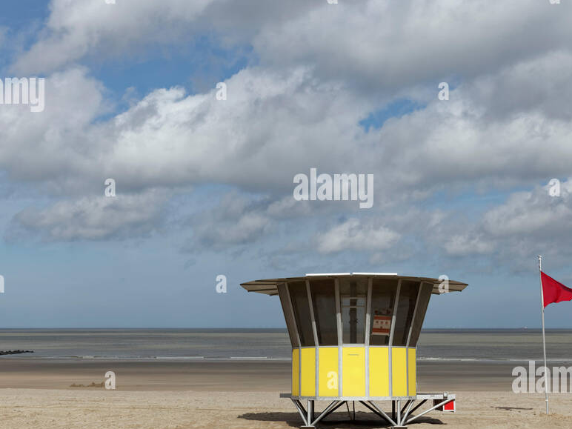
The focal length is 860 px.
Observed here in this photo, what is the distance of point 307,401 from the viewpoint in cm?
1973

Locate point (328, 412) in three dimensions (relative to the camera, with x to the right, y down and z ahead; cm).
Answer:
(97, 448, 1943)

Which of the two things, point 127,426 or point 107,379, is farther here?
point 107,379

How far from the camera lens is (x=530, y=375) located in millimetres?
46218

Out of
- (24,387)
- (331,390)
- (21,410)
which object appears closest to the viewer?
(331,390)

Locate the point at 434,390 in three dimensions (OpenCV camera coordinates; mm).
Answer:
(6211, 7355, 35701)

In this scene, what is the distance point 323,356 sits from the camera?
1964 cm

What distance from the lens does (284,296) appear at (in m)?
20.9

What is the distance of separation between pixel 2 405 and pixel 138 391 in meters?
8.74

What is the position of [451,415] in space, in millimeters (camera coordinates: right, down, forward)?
(4469, 5428, 23015)

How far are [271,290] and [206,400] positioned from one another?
960 centimetres

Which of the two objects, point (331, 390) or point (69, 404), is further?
point (69, 404)

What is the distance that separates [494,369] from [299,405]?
115 ft

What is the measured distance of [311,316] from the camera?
19803mm

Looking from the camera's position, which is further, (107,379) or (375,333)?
(107,379)

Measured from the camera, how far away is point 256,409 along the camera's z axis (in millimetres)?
25482

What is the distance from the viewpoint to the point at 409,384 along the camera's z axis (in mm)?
19941

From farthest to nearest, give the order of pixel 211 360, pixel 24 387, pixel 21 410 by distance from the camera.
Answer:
pixel 211 360
pixel 24 387
pixel 21 410

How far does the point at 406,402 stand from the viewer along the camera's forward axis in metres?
22.9

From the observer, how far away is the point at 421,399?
24085 millimetres

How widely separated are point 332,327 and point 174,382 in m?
24.4

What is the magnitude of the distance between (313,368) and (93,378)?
1164 inches

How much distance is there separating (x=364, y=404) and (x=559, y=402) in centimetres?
953
